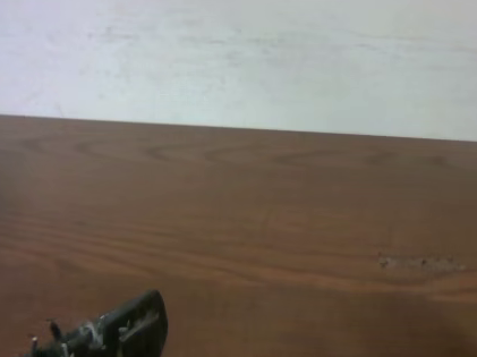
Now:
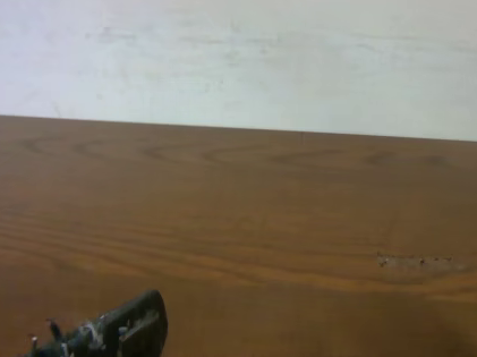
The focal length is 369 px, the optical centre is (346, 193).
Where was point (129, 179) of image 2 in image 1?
[131, 179]
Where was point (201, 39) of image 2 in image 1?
[202, 38]
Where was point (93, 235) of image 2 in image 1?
[95, 234]
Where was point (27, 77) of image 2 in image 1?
[29, 77]
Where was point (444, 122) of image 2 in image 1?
[446, 123]
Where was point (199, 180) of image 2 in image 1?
[201, 180]
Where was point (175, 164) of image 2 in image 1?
[176, 164]
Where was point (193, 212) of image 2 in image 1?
[194, 212]
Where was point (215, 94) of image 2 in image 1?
[217, 94]
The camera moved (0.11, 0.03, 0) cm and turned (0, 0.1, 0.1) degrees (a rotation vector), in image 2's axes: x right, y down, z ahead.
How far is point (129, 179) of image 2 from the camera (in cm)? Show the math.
Same point in image 1: (131, 179)
Lens distortion: small
With the camera's turn undone = (131, 179) rotated by (0, -0.1, -0.1) degrees = (130, 179)
Parallax in x = 130 - 129 = 1 px, too small to triangulate
Depth ≈ 47.5 cm
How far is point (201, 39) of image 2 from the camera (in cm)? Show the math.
Same point in image 1: (202, 38)
Lens distortion: small
With the camera's turn undone = (202, 38) rotated by (0, -0.1, -0.1) degrees = (201, 38)
Parallax in y = 38 - 39 = -1 px, too small to triangulate
Depth ≈ 55.5 cm
